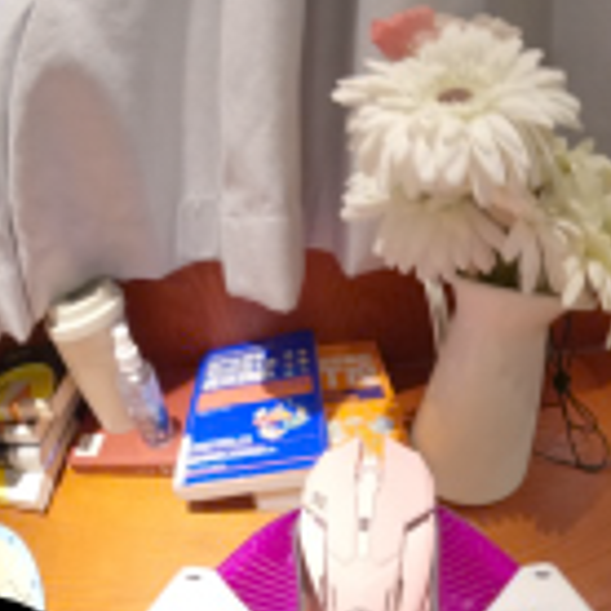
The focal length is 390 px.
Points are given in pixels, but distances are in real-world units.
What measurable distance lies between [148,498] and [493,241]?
1.251 ft

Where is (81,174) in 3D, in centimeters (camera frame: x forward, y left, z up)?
(28.0, 19.7, 12.0)

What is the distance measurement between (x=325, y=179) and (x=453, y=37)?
0.186 metres

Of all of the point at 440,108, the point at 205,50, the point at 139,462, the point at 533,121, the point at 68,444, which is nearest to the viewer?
the point at 533,121

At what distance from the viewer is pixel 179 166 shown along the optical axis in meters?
0.365

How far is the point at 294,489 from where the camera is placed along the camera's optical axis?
0.994 feet

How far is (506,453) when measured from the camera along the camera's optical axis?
0.280 m

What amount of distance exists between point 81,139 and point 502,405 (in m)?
0.408

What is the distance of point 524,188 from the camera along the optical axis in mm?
138

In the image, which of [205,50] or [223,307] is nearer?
[205,50]

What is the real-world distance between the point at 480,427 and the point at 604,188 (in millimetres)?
205

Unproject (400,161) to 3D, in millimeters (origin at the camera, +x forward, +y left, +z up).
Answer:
(146, -36, 59)

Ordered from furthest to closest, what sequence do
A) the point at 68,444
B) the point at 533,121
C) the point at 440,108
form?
the point at 68,444 → the point at 440,108 → the point at 533,121

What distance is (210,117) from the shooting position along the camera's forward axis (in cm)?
34.4

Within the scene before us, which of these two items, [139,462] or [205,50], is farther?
[139,462]

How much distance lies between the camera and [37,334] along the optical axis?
46.3 cm

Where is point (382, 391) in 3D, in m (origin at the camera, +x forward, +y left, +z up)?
(0.400, -0.082, -0.091)

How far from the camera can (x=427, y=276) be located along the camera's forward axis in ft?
0.690

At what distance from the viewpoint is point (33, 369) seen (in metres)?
0.405

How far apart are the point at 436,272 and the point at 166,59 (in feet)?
1.056

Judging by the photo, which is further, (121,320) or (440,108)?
(121,320)

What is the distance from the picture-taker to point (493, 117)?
13.1 cm

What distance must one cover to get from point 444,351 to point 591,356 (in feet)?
1.271
